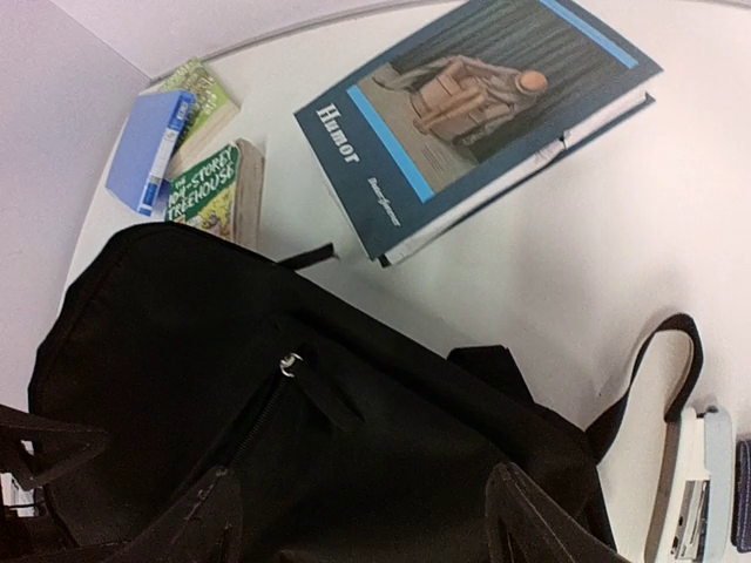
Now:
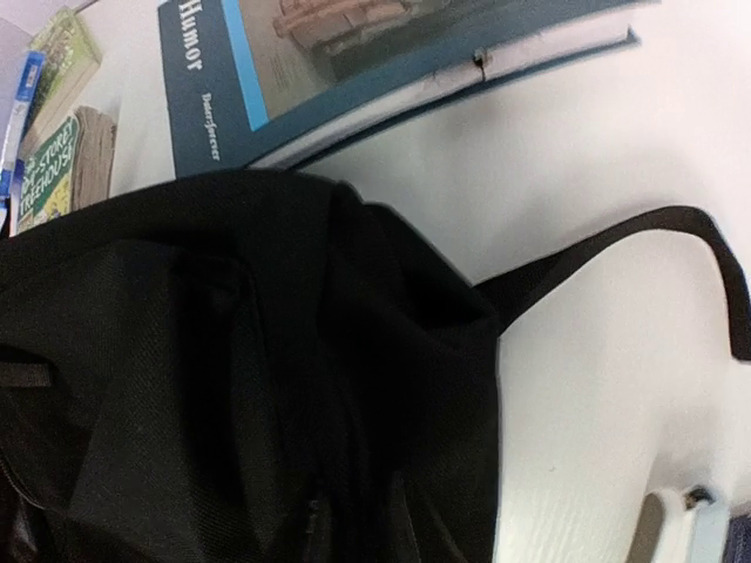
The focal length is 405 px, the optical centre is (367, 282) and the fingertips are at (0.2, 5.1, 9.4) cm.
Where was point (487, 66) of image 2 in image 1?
[567, 139]
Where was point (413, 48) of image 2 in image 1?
[522, 134]
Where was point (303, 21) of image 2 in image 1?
[438, 121]
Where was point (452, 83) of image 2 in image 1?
[550, 155]
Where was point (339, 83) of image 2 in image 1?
[480, 163]
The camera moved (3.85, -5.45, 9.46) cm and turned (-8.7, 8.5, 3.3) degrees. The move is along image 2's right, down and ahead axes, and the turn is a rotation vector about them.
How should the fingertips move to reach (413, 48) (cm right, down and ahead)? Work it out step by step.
In image 1: (522, 134)
Lens distortion: too large to triangulate
Depth by eye ≈ 16.3 cm
Right of the camera ≈ 2.1 cm
Down from the camera ≈ -10.7 cm
Offset = (right, down, depth) − fingertips = (2.1, -10.7, 16.3) − (0.2, 5.1, 9.4) = (1.9, -15.8, 6.9) cm
Would the fingertips close on that exact spot? no
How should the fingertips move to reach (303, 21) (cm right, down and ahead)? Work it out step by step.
In image 1: (438, 121)
Lens distortion: too large to triangulate
Depth by eye ≈ 18.3 cm
Right of the camera ≈ -3.4 cm
Down from the camera ≈ -13.9 cm
Offset = (right, down, depth) − fingertips = (-3.4, -13.9, 18.3) − (0.2, 5.1, 9.4) = (-3.6, -19.0, 8.9) cm
Would the fingertips close on that exact spot? no
